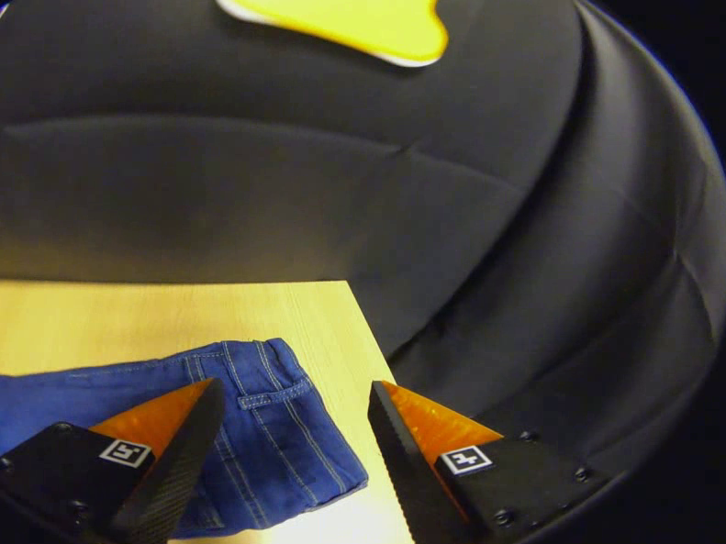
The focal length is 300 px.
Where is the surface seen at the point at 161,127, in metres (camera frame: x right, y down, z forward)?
(-0.130, -0.113, 0.140)

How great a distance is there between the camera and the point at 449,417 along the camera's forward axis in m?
0.11

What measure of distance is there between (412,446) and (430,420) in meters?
0.02

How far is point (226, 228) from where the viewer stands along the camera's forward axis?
24.0 cm

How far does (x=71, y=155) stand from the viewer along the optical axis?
0.12 m

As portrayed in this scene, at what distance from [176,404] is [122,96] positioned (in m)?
0.21

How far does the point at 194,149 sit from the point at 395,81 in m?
0.16

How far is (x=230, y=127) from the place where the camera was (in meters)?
0.16

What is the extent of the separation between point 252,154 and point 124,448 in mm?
213

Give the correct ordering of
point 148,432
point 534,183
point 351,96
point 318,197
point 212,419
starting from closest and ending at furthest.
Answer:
point 148,432 → point 212,419 → point 351,96 → point 318,197 → point 534,183

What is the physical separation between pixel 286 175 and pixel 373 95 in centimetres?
10.0

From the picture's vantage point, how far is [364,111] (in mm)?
190

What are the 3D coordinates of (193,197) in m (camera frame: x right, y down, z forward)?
(-0.133, -0.068, 0.198)

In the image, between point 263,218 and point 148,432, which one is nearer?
point 148,432

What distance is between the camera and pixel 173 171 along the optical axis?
17.2 centimetres

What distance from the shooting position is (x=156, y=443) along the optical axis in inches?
2.47

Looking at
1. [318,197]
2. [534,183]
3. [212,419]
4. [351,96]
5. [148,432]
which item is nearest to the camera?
[148,432]

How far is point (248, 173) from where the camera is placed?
20.1 cm

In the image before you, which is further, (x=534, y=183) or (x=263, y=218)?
(x=534, y=183)

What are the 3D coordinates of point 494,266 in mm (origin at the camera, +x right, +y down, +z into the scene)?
(217, -8, 449)

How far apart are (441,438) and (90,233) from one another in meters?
0.30

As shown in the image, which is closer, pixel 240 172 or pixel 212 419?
pixel 212 419

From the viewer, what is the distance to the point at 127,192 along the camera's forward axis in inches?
6.52
